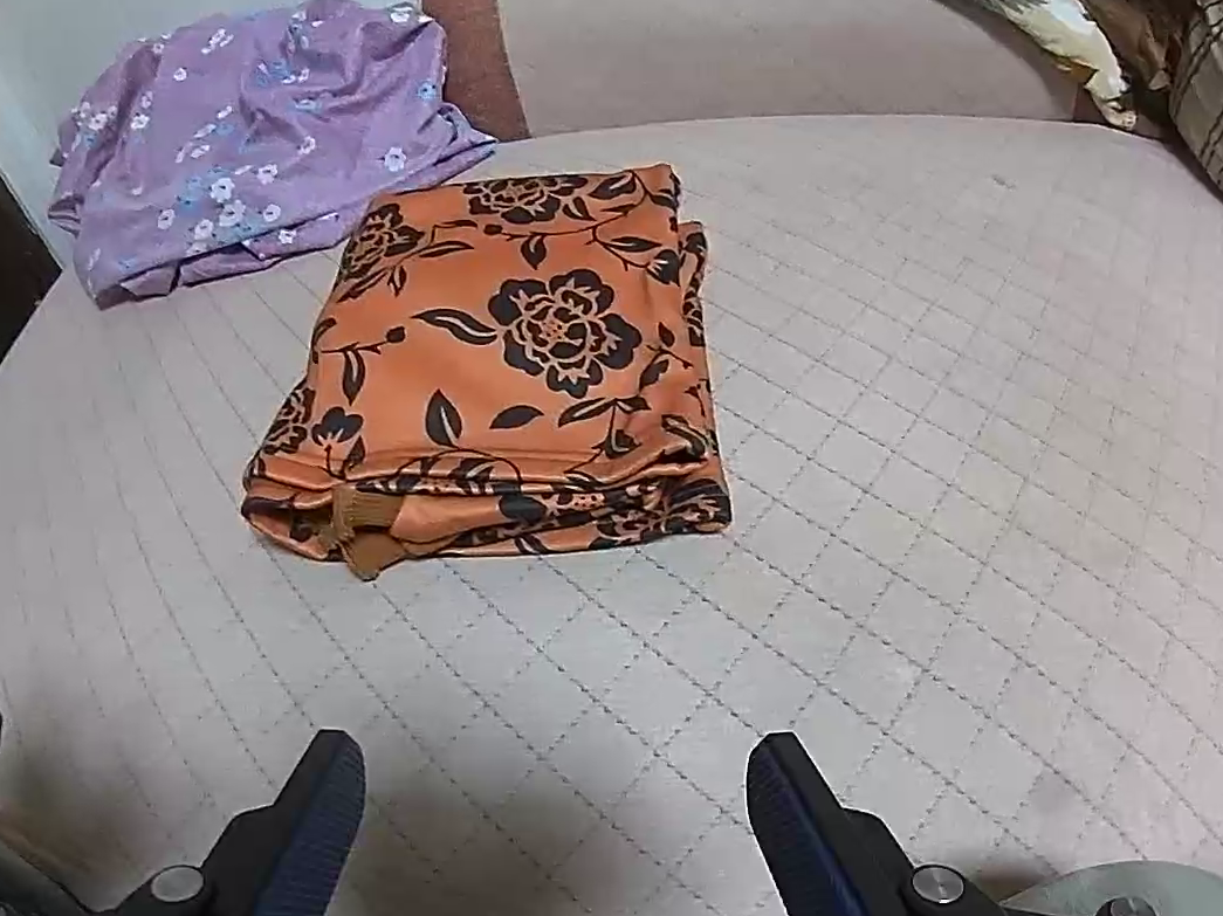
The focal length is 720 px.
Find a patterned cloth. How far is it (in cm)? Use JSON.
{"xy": [506, 386], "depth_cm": 35.2}
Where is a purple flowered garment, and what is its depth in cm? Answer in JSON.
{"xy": [232, 143], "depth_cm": 54.8}
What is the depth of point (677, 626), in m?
0.309
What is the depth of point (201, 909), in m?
0.071
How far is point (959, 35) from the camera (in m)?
0.480
